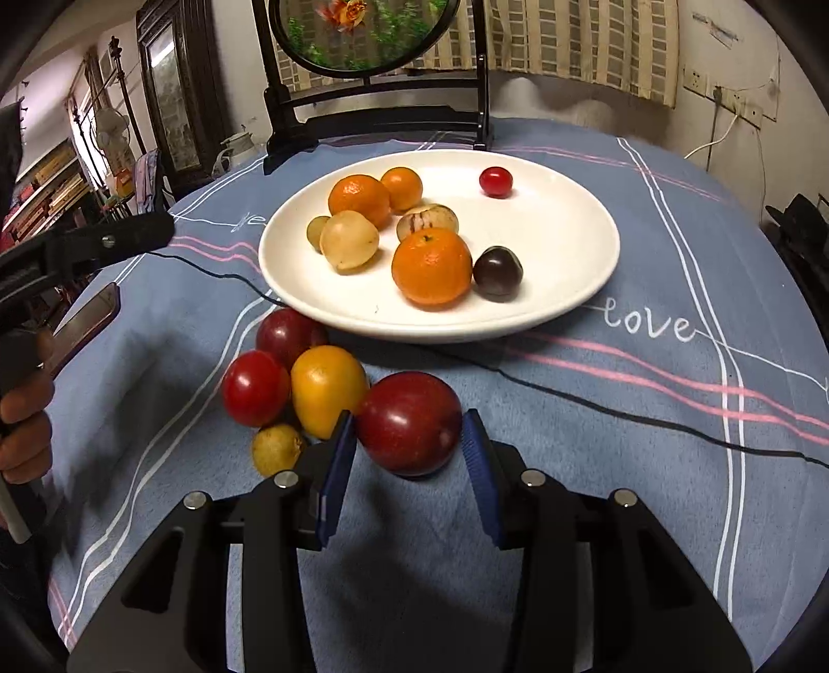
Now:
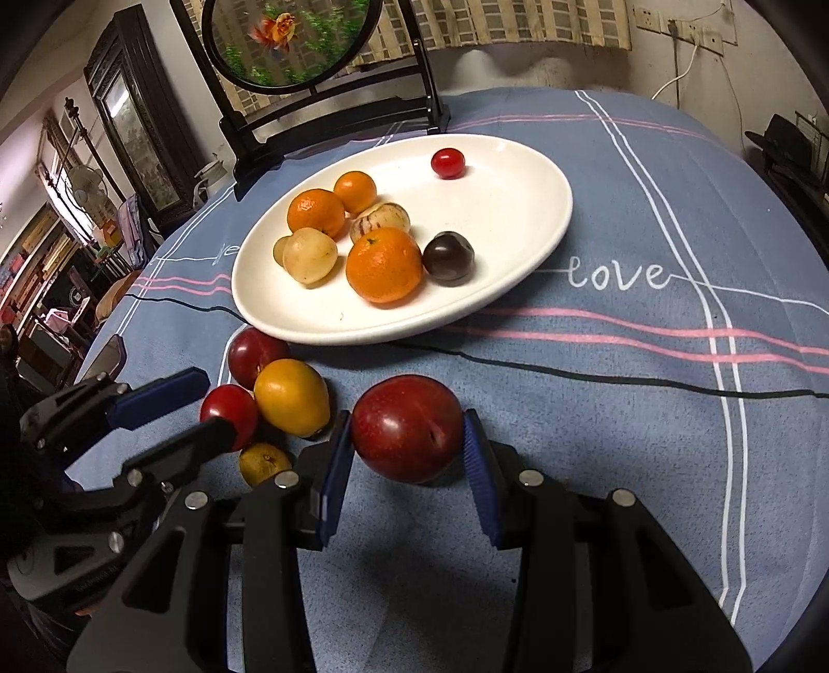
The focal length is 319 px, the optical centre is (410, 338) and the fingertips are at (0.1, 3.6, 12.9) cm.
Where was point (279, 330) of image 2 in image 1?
[309, 310]
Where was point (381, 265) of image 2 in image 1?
[436, 263]
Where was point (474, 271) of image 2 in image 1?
[519, 291]
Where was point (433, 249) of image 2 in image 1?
[487, 260]
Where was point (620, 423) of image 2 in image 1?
[642, 460]
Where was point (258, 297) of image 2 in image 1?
[289, 272]
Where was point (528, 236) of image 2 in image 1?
[573, 268]
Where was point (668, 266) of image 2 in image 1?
[693, 322]
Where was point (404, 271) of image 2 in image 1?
[457, 275]
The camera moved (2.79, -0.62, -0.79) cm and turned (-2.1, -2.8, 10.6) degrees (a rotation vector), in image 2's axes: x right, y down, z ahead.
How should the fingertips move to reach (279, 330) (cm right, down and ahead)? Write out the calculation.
Same point in image 1: (309, 310)
Lens distortion: too large to triangulate
Depth ≈ 15.3 cm
Right of the camera ≈ -6.7 cm
Down from the camera ≈ -0.4 cm
Offset = (right, down, depth) - fingertips = (-6.7, -0.4, 15.3) - (0.1, 3.6, 12.9) = (-6.8, -4.0, 2.4) cm
Between the fingers? no
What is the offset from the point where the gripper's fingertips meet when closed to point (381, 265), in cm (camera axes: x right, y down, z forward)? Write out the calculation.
Same point in image 1: (436, 263)
Lens distortion: small
Without the rotation = (436, 263) rotated by (2.1, 2.8, -10.6) degrees = (436, 245)
Parallax in x = 436 - 381 = 55 px
Pixels from centre = 436 - 410 = 26 px
Depth = (focal length × move right - pixels from centre × move ahead) / parallax = (319 × 2.79 - 26 × (-0.79)) / 55 = (890.01 - (-20.54)) / 55 = 910.55 / 55 = 16.6 cm
Right of the camera ≈ -1.6 cm
Down from the camera ≈ -3.9 cm
Offset = (right, down, depth) - fingertips = (-1.6, -3.9, 16.6) - (0.1, 3.6, 12.9) = (-1.7, -7.5, 3.7) cm
Between the fingers? no
